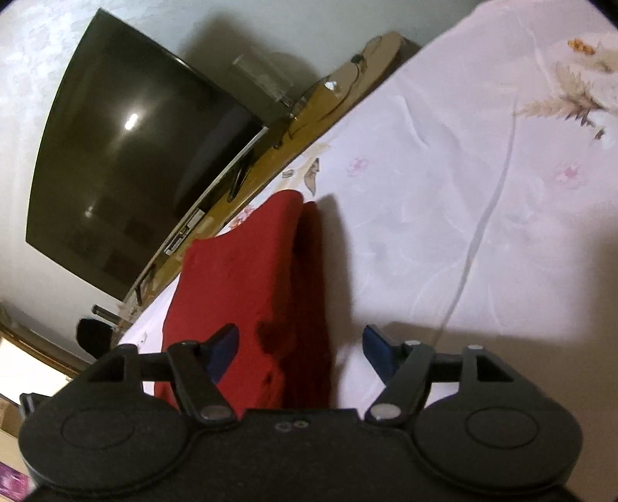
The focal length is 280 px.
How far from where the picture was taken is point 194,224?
3.288 feet

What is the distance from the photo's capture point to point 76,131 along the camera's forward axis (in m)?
0.65

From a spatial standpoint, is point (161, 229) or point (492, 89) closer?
point (492, 89)

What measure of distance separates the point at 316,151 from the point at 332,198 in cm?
11.5

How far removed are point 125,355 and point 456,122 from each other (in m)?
0.26

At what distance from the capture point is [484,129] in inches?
6.62

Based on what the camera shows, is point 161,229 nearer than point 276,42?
No

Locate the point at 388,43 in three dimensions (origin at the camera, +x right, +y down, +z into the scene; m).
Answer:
(0.254, -0.637, 0.632)

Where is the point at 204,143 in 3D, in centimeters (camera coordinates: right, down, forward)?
(-28.9, -35.1, 77.4)

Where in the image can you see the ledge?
(309, 116)

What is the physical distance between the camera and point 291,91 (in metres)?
0.83

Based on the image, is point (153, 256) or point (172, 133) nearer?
point (172, 133)

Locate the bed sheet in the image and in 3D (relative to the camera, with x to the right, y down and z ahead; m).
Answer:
[444, 193], at (0.096, -0.046, 0.174)

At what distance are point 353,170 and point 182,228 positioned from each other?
34.93 inches

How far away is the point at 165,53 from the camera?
1.808 ft

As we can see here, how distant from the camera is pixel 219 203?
91.6 centimetres

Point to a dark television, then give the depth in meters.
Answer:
[135, 155], 0.762 meters

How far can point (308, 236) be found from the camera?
0.808ft

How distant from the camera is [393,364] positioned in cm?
9.7

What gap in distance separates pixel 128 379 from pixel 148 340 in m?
0.52
